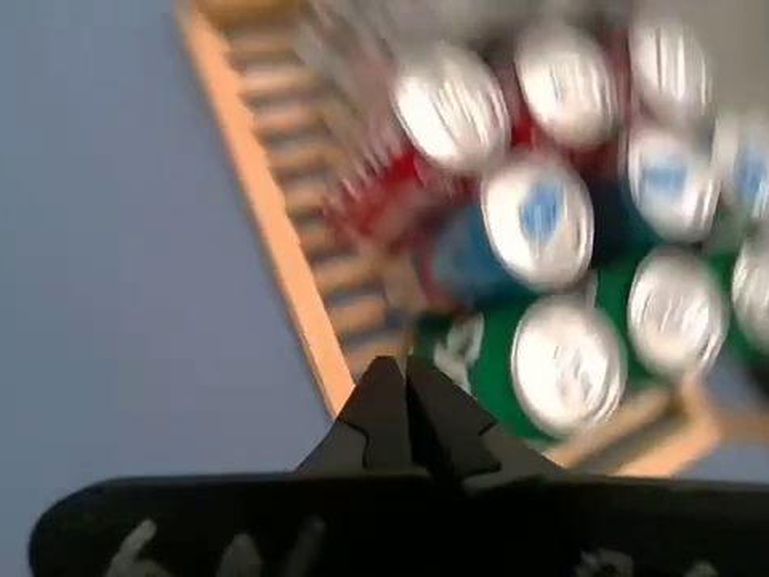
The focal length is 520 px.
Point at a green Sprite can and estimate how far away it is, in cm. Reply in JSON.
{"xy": [657, 289], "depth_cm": 22.2}
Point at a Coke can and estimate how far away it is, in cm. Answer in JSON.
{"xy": [553, 71], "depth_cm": 24.2}
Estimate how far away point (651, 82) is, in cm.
26.0
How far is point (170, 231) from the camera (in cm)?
30.1
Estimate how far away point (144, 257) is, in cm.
29.3
